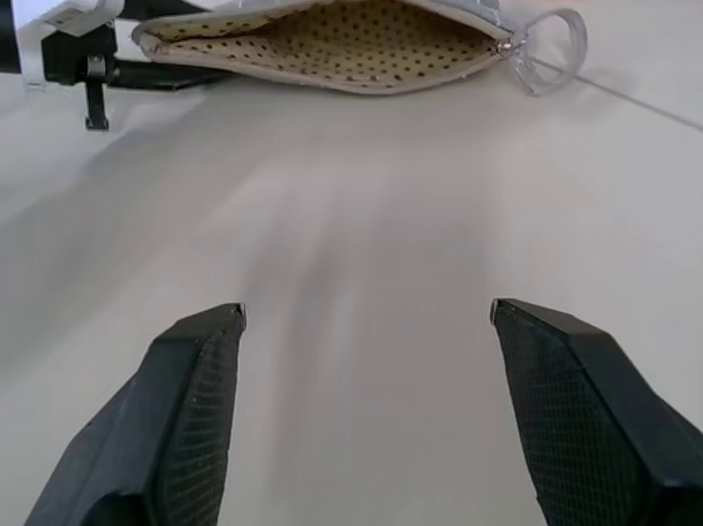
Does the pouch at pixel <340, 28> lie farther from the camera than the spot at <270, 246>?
Yes.
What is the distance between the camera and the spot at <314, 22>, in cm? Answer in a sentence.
Measured from the camera, the spot at <314, 22> is 30.0 cm away.
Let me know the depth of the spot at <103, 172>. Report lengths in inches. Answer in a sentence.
The z-distance from the camera to the spot at <103, 172> is 10.5 in.
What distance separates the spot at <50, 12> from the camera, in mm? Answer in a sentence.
The spot at <50, 12> appears at a camera distance of 209 mm.
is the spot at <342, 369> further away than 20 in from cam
No.
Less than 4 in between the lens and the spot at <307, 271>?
No.
